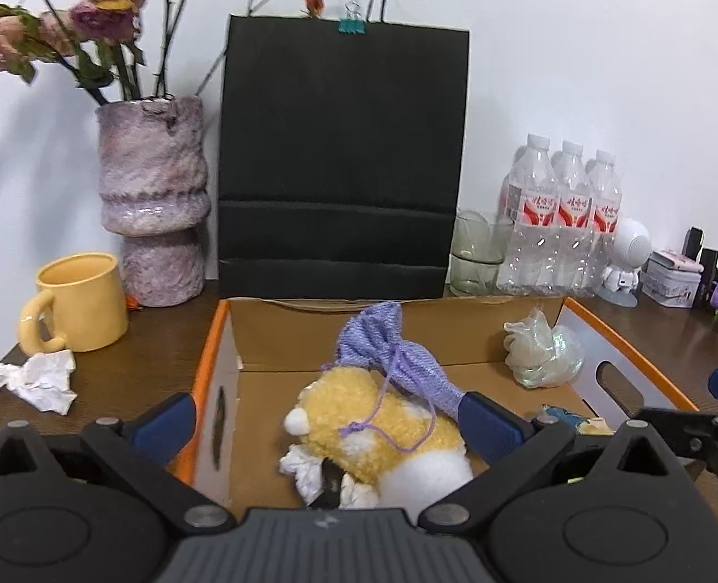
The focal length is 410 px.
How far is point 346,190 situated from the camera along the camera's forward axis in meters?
0.422

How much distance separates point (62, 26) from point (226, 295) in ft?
1.206

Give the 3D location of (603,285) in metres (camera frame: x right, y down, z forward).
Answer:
(0.408, -0.011, 0.600)

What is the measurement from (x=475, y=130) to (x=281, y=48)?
0.940 feet

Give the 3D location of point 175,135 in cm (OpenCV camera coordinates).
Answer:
(-18.9, -16.5, 37.9)

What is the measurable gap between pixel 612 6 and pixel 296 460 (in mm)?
740

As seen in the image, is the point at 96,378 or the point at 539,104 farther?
the point at 539,104

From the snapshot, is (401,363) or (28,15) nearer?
(401,363)

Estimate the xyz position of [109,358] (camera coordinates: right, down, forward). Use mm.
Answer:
(-243, 66, 347)

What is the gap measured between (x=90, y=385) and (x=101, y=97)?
0.301 meters

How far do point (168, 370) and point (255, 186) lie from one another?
0.204 meters

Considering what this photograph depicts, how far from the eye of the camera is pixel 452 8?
0.444 m

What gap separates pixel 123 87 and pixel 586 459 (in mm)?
458

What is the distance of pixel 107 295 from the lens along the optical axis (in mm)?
355

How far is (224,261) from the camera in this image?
16.88 inches

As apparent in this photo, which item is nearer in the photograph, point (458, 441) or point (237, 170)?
point (458, 441)

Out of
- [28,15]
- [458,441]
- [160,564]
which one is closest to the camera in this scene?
[160,564]

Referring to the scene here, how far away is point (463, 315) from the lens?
1.202 feet

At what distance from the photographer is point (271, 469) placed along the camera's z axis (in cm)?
25.5

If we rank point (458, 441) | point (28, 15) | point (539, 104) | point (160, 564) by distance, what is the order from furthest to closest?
point (539, 104), point (28, 15), point (458, 441), point (160, 564)

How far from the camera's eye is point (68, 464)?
2.90 inches

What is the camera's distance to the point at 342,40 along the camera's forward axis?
366mm

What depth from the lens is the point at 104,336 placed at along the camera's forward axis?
14.15 inches
